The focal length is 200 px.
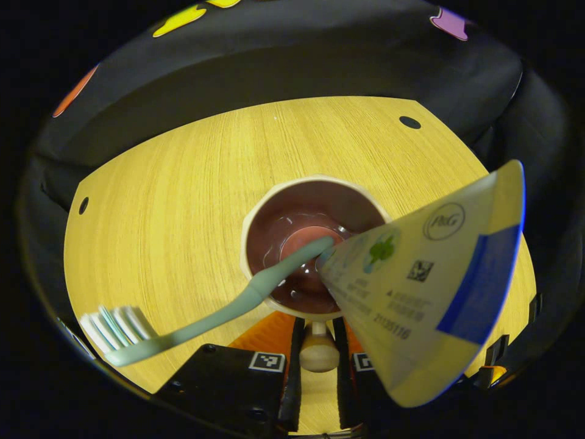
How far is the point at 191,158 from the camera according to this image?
1.077ft

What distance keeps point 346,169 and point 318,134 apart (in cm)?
10.3

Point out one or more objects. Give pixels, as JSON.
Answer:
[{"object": "green toothbrush", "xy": [204, 327]}, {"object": "cream cup", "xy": [250, 219]}]

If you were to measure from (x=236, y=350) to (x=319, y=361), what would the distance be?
0.04m

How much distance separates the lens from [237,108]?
0.37m

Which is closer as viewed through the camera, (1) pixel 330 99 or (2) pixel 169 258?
(2) pixel 169 258

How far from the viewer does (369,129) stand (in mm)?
333

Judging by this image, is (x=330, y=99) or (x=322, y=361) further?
(x=330, y=99)

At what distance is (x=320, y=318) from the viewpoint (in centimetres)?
9.1

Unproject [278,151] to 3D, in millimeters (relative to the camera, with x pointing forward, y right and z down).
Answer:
(318, -27, -132)

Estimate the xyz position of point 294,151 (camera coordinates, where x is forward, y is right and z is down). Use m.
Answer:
(0.316, 0.001, -0.132)

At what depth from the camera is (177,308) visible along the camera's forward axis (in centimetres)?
23.0

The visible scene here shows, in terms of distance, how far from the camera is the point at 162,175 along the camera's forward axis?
0.32 meters

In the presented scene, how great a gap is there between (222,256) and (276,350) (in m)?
0.20

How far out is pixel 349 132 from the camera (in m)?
0.33

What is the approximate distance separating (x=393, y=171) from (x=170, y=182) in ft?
1.33

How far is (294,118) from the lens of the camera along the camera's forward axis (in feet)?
1.15
